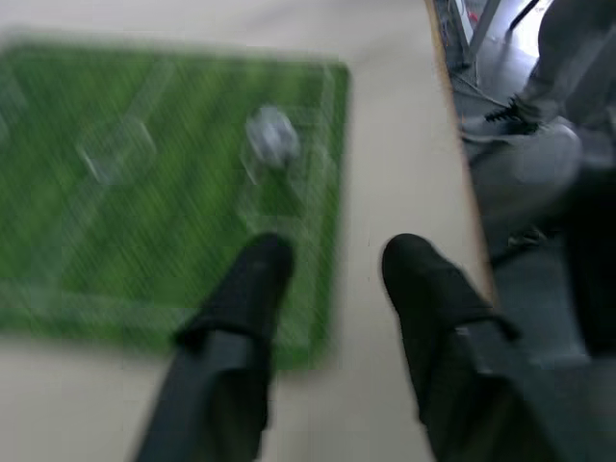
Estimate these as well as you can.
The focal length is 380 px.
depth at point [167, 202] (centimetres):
18.0
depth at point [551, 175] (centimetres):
35.6
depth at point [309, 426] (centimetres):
12.1
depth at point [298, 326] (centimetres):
14.6
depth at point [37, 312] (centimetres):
14.6
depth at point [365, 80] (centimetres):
24.1
